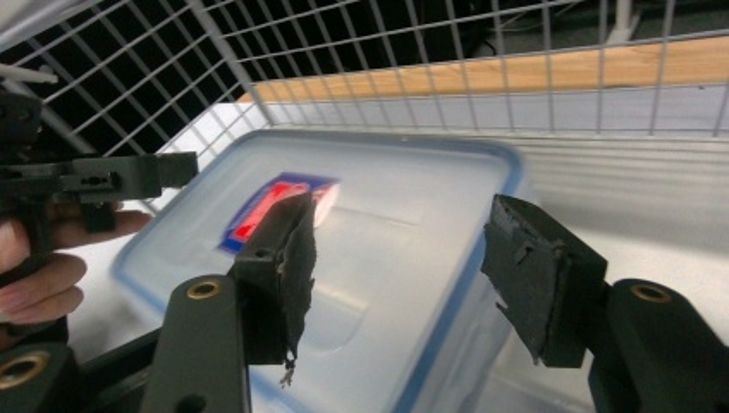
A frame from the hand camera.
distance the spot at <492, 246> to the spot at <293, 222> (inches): 2.0
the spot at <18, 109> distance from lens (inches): 9.1
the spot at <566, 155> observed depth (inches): 8.6
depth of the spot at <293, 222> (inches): 3.2
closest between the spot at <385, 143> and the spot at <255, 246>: spot at <255, 246>
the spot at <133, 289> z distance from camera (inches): 7.2
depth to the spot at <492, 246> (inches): 3.8
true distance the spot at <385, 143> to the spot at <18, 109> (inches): 9.2
